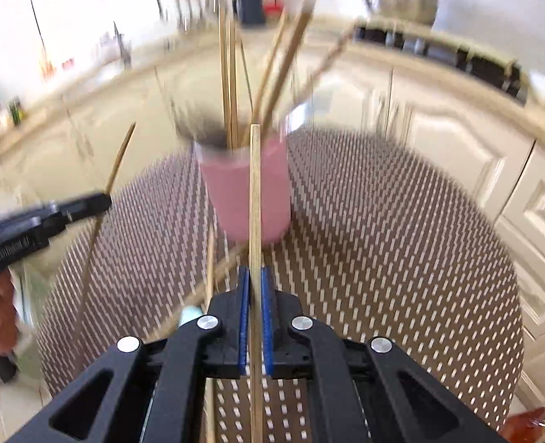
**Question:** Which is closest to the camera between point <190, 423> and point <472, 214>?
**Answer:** point <190, 423>

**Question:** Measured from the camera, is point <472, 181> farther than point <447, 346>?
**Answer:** yes

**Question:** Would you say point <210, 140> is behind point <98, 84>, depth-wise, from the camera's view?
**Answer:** no

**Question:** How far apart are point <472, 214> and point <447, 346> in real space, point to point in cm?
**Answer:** 17.7

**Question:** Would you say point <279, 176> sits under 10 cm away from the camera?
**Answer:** no

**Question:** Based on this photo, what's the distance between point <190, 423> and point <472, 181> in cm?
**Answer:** 68.5

